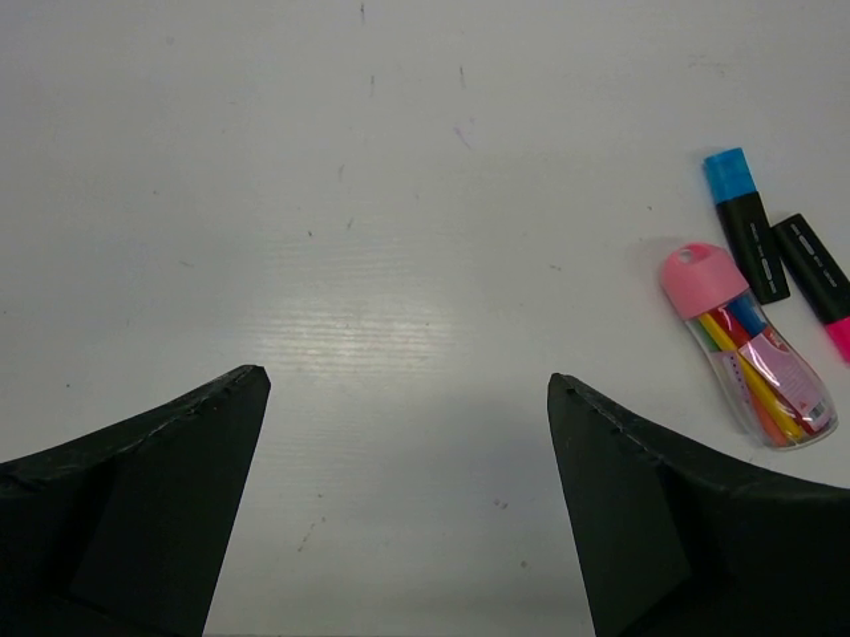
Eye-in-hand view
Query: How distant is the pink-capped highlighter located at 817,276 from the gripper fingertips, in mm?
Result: 322 millimetres away.
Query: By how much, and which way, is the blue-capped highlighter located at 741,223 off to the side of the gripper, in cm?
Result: 21.2 centimetres right, approximately.
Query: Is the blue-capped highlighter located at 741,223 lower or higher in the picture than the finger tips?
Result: The blue-capped highlighter located at 741,223 is higher in the picture.
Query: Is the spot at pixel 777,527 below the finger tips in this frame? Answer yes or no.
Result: Yes.
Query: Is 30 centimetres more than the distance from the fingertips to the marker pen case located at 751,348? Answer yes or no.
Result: Yes.
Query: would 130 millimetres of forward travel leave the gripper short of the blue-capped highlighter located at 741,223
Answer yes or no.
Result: Yes.
